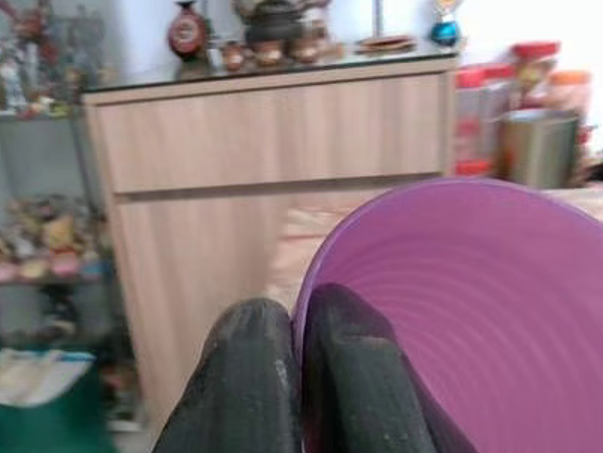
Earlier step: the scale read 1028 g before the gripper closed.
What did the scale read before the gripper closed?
1028 g
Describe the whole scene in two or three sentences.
A dark two-fingered gripper holds the rim of a large purple, round-mouthed container in the foreground. Behind it is a light wood-look cabinet with ornaments on top, with shelves of small items to the left. Clear jars with red and orange lids and a metallic container stand on the right.
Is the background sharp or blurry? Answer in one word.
Blurry
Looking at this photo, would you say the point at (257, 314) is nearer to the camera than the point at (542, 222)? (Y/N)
Y.
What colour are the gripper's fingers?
Dark grey or black
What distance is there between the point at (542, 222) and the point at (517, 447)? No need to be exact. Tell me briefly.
It's about 5 cm.
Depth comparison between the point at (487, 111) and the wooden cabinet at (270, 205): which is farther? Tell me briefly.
My answer is the point at (487, 111).
